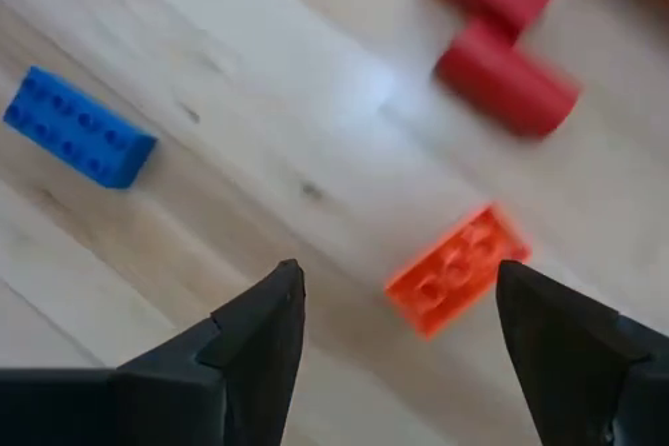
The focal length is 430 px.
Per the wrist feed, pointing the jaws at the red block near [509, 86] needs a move up.
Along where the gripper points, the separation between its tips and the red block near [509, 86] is 10 cm.
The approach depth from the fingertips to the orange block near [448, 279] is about 8 cm.
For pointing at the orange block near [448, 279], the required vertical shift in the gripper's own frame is down.
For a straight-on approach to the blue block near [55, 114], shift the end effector 16 cm to the left and 3 cm up.
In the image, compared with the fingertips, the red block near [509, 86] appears higher.
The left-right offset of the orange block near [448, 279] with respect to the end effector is 3 cm to the right.
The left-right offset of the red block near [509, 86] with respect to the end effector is 6 cm to the right.
